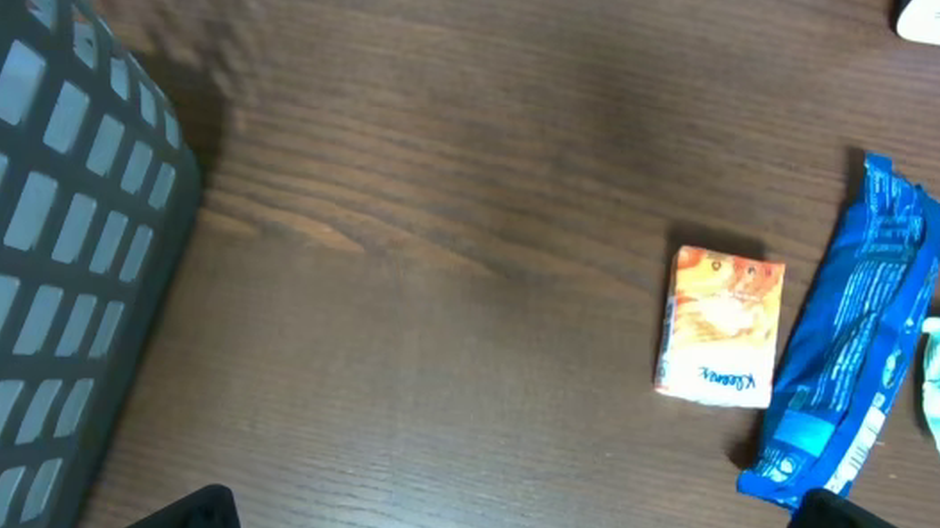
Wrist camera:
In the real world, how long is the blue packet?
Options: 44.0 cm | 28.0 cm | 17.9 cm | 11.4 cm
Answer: 17.9 cm
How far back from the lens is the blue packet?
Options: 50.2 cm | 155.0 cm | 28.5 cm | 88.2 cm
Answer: 28.5 cm
